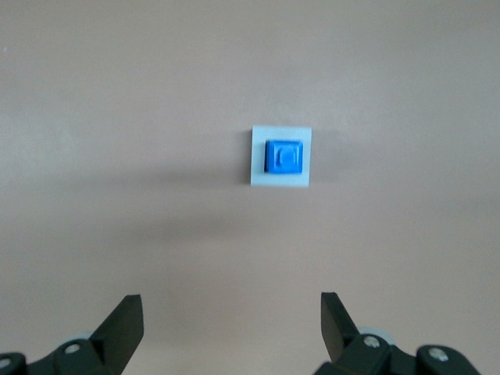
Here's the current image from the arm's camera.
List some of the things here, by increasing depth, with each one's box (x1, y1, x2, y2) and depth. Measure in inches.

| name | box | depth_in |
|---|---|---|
| blue plastic cube | [265, 140, 303, 174] | 16.7 |
| light blue square block | [251, 126, 312, 187] | 18.2 |

